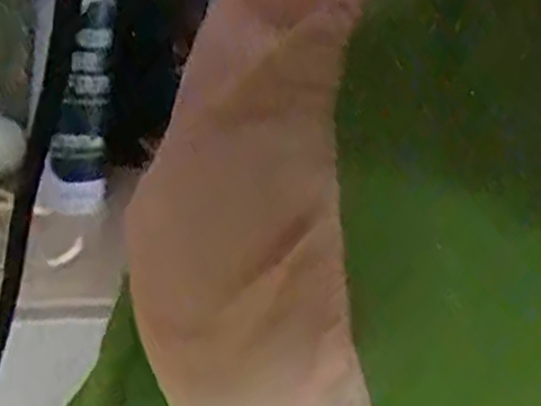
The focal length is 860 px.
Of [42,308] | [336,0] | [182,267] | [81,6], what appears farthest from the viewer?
[81,6]

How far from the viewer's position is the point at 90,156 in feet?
2.170

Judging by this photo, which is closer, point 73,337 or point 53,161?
point 73,337

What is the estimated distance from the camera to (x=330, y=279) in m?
0.181

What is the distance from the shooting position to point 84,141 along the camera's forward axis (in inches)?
25.69

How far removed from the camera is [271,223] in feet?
0.586

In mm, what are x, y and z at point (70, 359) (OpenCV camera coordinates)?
(-119, 93, 505)

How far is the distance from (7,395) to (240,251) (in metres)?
0.356

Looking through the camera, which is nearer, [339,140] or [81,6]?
[339,140]

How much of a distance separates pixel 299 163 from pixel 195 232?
0.087 ft

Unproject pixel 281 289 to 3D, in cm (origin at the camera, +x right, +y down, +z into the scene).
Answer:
(0.2, 1.8, 17.9)

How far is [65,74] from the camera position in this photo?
2.015ft

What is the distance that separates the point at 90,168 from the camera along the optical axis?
66.3cm

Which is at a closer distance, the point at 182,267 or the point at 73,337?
the point at 182,267

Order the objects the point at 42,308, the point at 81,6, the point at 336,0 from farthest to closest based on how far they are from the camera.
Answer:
1. the point at 81,6
2. the point at 42,308
3. the point at 336,0

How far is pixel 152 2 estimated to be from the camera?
67.5 centimetres

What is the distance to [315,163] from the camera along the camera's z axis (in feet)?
0.598

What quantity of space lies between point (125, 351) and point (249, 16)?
0.262 ft

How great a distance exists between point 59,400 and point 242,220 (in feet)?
1.210

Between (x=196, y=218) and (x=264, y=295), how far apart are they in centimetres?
2.1

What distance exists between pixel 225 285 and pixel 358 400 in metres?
0.035

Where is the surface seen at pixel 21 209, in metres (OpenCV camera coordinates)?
(-0.184, 0.005, 0.623)

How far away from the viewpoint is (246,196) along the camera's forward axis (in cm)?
17.7
